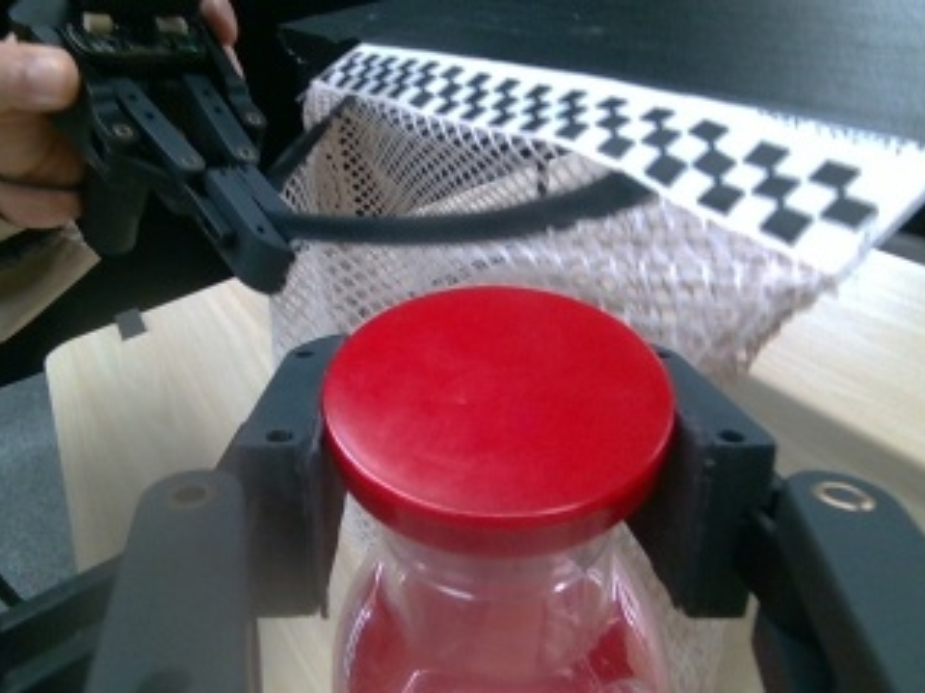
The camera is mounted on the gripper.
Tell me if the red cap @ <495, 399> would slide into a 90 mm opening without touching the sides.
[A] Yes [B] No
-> [A]
